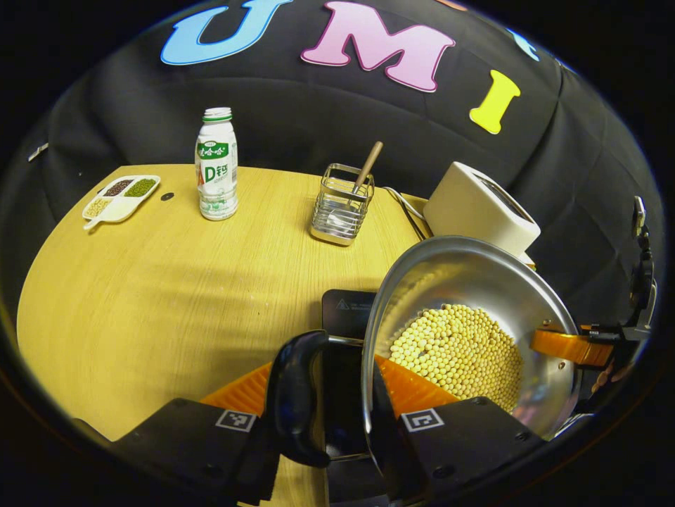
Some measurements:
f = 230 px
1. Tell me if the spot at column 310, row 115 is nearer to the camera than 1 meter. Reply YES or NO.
YES
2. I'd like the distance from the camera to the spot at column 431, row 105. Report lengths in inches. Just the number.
17.4
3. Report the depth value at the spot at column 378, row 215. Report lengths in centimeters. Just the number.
45.9
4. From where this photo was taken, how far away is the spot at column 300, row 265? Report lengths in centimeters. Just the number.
31.2
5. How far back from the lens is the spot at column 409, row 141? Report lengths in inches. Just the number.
21.3
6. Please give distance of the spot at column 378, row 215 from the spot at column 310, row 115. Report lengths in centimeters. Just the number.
33.2
